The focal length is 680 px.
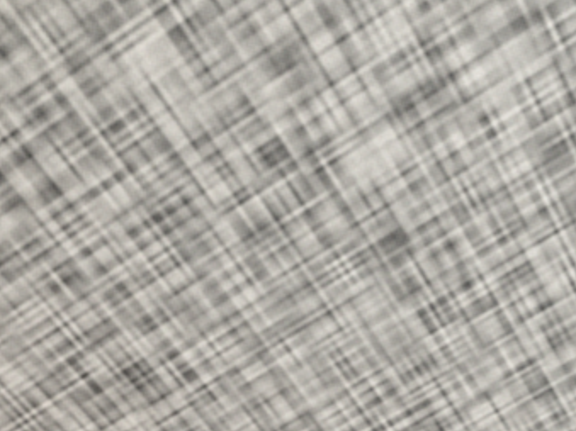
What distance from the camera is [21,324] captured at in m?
0.162

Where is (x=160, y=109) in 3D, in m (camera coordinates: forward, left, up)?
(0.149, 0.028, 0.023)

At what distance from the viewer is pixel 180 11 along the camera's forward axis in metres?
0.142

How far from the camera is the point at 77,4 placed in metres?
0.140

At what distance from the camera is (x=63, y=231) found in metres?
0.156

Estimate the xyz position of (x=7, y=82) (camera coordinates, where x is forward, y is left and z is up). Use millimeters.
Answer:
(144, 60, 28)

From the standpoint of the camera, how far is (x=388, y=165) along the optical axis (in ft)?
0.517

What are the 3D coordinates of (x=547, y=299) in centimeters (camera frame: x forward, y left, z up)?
(17.3, -6.6, -2.1)

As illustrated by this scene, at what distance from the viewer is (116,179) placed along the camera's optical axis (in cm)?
15.3

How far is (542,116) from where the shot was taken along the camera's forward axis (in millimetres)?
157

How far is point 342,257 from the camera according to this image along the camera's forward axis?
16.4 cm

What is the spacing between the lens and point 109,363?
16.8 centimetres
